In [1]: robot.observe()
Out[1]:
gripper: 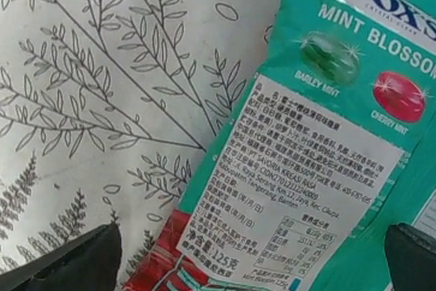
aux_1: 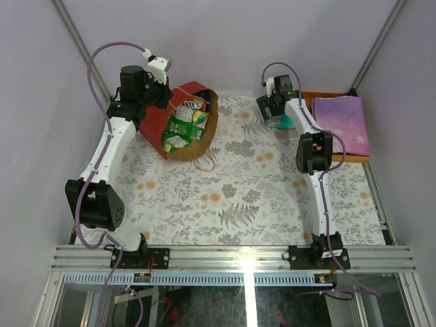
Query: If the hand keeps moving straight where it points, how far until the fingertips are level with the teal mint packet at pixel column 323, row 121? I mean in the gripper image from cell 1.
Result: 1.8 cm
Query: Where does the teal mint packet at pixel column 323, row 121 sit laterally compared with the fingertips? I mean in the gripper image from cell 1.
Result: 2.0 cm right
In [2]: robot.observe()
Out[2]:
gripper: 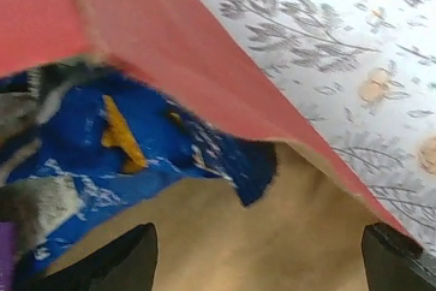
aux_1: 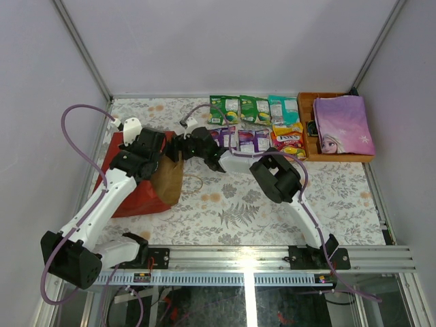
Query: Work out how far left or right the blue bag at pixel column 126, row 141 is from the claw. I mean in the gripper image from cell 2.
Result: 5.8 cm left
